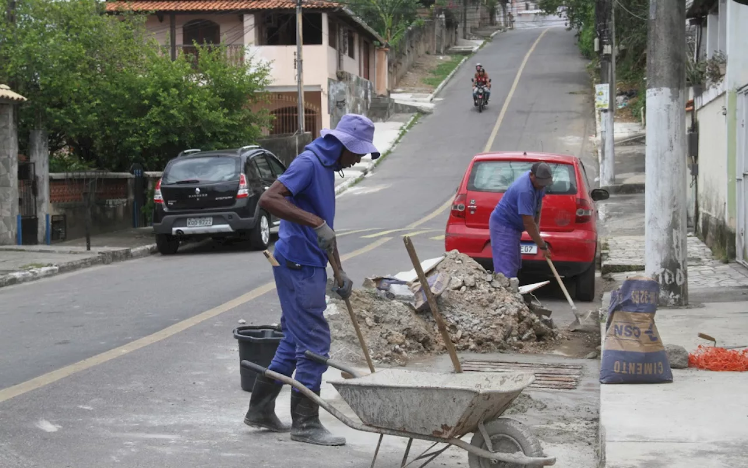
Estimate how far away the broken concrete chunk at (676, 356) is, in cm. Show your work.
Endpoints: (676, 344), (676, 368)
Real span ~ 17.3 cm
Apparent span = 368 - 344 = 24 px
Focal length ~ 940 px
Depth = focal length * real span / apparent span = 940 * 17.3 / 24 = 677.6 cm
